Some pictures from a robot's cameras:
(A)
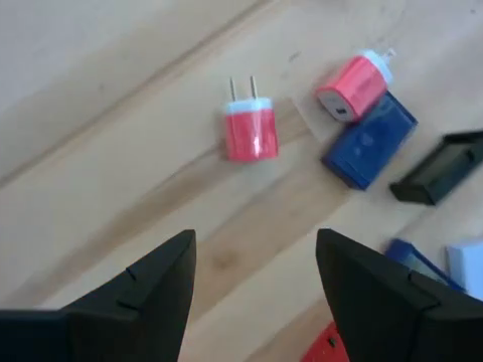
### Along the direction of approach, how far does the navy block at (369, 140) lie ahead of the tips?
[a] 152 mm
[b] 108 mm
[b] 108 mm

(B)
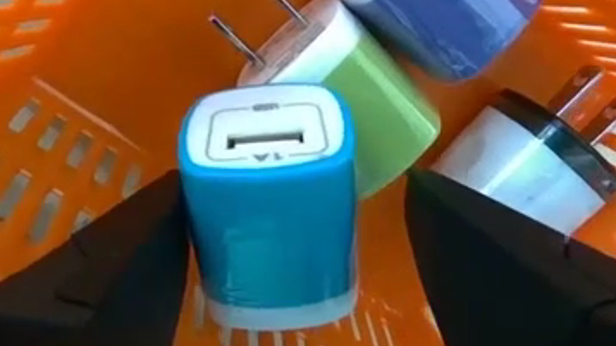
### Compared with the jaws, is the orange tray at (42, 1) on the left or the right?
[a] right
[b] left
[b] left

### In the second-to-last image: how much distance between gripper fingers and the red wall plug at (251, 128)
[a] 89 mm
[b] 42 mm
[a] 89 mm

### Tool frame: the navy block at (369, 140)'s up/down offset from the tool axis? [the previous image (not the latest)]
11 mm up

